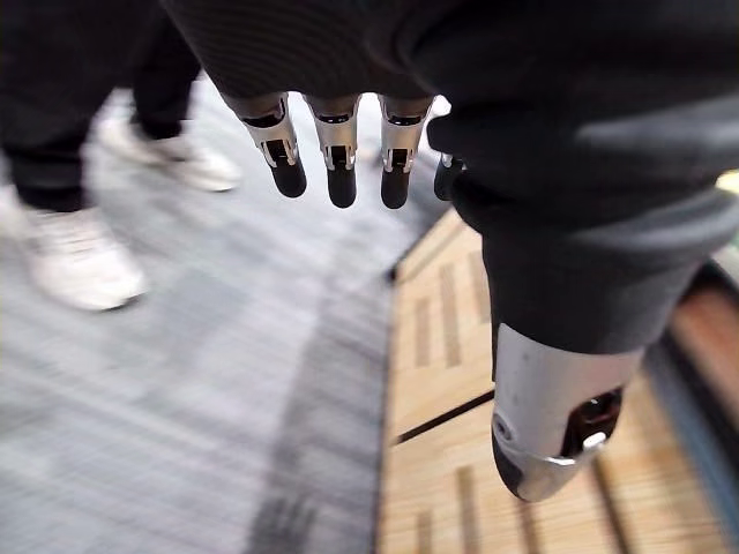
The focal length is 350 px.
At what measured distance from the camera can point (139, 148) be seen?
0.74 m

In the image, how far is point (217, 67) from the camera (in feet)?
0.27

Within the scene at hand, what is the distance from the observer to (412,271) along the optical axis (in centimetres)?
91.9

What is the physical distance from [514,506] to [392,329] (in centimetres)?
49.5

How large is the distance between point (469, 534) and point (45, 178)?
73.9 cm

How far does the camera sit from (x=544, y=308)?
7.3 centimetres

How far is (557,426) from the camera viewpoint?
9.1 centimetres

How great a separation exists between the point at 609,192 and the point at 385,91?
5.8cm

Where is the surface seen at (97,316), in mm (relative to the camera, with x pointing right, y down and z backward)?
(-440, 45, -546)

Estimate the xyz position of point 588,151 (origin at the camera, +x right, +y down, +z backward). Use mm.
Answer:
(30, -19, -50)

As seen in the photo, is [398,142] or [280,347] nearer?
[398,142]

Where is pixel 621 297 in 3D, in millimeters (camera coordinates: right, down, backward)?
(46, 2, -66)

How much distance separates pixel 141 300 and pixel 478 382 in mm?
583

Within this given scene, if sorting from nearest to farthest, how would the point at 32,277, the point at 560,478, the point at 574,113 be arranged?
1. the point at 574,113
2. the point at 560,478
3. the point at 32,277

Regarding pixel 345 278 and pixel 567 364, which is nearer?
pixel 567 364

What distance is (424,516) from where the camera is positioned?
0.53 meters

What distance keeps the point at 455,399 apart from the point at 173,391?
0.45 meters

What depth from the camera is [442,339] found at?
0.70 meters

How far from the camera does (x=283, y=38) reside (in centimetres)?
7.1

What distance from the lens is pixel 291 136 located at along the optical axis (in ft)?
0.45

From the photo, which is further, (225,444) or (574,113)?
(225,444)

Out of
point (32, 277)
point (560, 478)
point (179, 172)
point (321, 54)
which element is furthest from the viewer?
point (179, 172)

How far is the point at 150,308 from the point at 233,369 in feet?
0.57
